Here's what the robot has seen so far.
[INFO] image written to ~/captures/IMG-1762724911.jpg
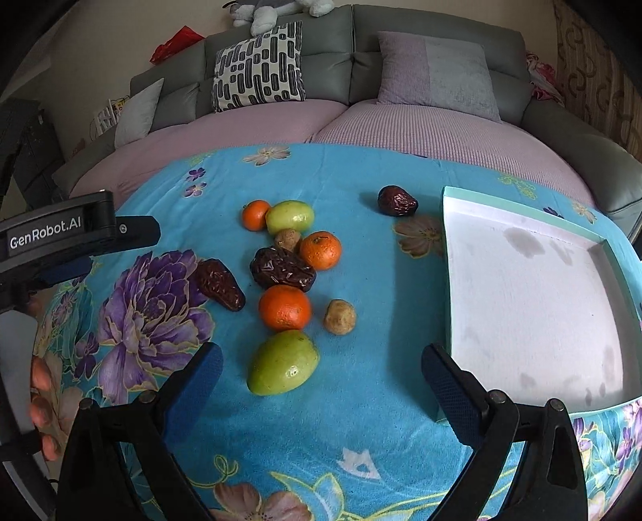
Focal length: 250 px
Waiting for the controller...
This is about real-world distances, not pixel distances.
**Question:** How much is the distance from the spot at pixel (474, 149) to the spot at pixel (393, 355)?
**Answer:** ~17.9 inches

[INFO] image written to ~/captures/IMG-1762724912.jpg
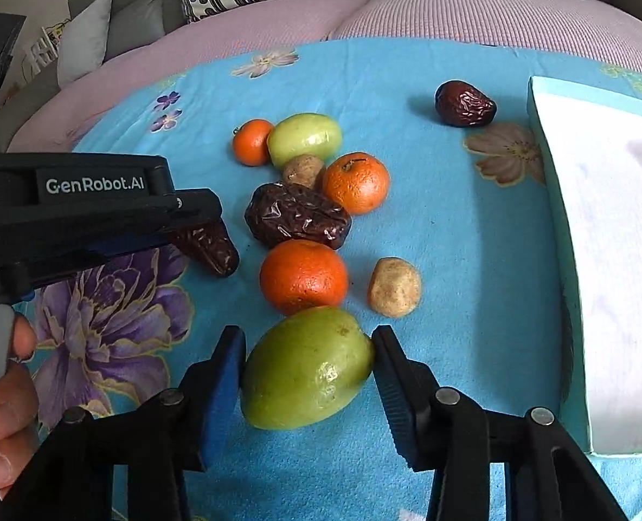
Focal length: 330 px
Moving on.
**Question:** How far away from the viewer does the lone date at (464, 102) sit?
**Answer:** I'd estimate 7.6 inches.

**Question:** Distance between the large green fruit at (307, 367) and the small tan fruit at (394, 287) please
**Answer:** Estimated: 2.0 inches.

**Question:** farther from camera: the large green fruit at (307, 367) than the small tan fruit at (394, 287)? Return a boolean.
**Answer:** false

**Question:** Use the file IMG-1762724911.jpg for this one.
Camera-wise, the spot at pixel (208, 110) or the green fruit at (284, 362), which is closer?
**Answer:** The green fruit at (284, 362), by the look of it.

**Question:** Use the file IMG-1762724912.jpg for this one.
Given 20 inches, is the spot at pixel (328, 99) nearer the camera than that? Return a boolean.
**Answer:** true

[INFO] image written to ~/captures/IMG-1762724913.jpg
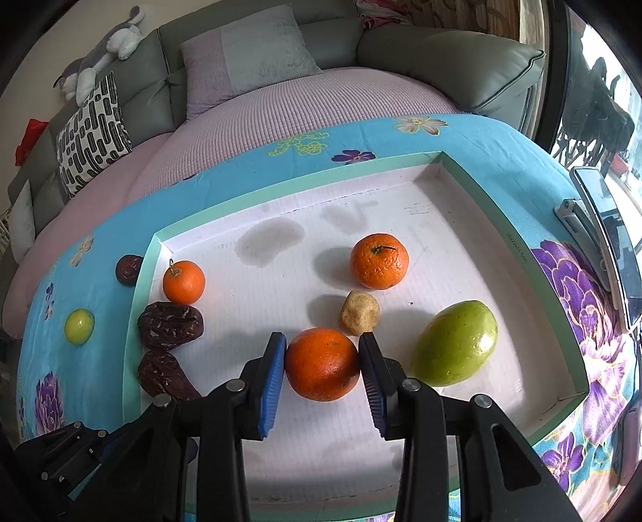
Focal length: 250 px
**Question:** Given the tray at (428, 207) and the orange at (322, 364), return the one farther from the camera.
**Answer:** The tray is more distant.

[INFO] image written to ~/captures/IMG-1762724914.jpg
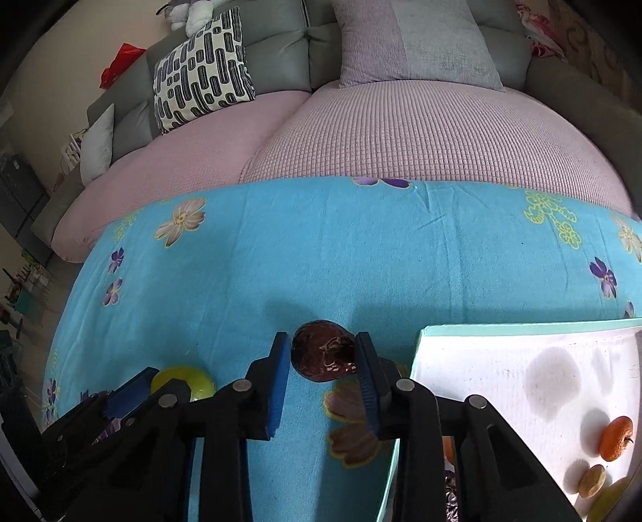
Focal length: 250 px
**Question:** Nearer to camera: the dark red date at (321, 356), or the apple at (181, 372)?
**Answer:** It's the dark red date.

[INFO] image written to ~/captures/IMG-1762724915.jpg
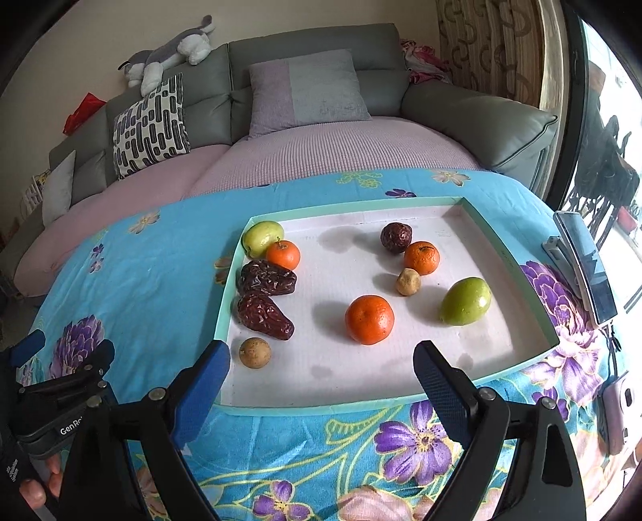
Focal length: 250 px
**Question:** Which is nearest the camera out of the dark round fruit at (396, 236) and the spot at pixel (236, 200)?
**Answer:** Closer: the dark round fruit at (396, 236)

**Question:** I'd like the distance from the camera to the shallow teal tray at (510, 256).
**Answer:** Depth: 8.1 inches.

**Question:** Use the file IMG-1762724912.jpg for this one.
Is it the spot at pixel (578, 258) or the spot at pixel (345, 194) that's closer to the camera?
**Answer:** The spot at pixel (578, 258), by the look of it.

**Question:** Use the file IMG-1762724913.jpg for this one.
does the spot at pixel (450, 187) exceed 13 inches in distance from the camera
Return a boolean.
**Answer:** false

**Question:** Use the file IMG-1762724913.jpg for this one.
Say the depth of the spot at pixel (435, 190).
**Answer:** I'd say 7.9 inches.

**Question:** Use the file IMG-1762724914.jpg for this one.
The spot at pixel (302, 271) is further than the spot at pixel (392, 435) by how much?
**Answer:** By about 5.1 inches.

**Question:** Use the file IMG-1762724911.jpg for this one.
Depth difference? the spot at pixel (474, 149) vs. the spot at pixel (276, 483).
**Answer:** Around 10.4 inches, I think.

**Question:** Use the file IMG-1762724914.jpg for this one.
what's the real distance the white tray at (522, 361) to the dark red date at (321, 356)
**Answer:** Approximately 5.2 inches.

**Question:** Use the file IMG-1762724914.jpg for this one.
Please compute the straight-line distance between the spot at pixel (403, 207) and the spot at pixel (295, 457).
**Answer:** Roughly 8.4 inches.

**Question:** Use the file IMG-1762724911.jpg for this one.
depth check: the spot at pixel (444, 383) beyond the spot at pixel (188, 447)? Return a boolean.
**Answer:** false

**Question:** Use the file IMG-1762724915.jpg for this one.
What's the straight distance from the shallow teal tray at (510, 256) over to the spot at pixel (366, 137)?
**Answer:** 18.4 inches

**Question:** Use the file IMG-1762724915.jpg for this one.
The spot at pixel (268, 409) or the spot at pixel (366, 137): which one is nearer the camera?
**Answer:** Closer: the spot at pixel (268, 409)

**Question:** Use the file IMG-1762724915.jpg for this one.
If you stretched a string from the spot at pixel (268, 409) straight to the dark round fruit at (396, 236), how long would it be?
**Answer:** Close to 7.9 inches.

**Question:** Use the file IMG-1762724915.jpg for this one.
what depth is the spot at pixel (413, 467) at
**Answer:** About 4.9 inches from the camera.

